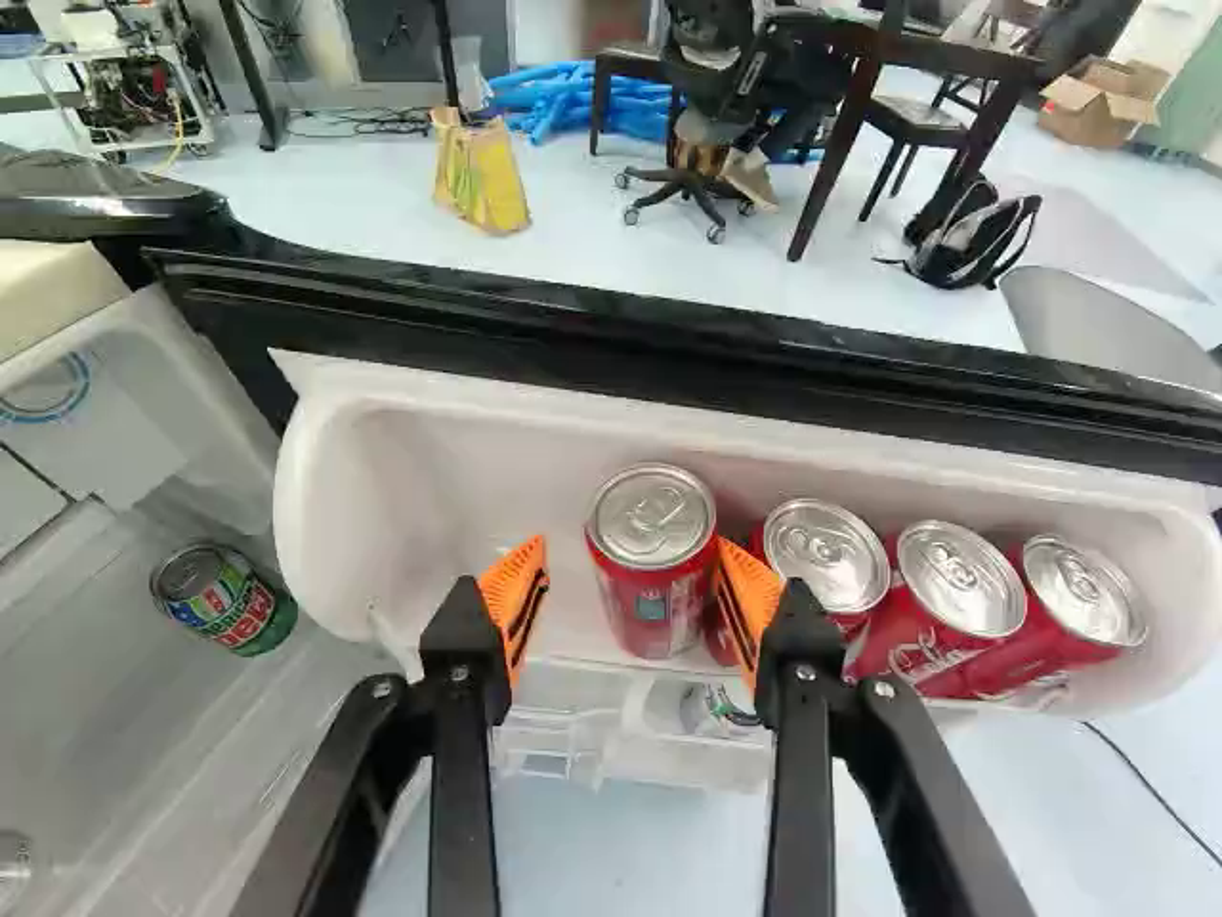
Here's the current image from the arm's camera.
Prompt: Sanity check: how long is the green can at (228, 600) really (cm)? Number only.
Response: 11.9

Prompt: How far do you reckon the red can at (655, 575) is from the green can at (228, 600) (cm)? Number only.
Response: 38.8

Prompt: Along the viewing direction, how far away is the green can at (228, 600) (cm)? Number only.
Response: 36.3

